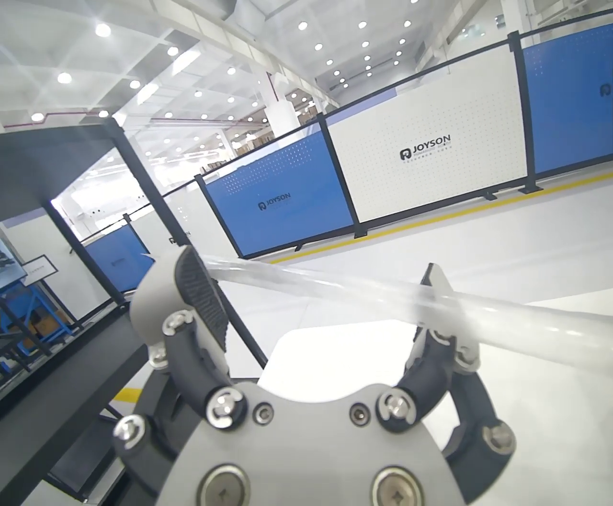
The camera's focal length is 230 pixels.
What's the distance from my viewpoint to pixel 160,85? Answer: About 4.1 m.
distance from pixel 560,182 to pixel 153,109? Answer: Just about 6.5 m.
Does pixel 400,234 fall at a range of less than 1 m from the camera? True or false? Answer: False.
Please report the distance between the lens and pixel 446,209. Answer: Estimated at 2.2 m.
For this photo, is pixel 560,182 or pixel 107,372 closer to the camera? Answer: It's pixel 107,372.
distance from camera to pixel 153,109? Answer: About 4.5 m.
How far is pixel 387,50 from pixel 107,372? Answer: Somewhere around 6.8 m.
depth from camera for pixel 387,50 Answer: Close to 4.9 m.
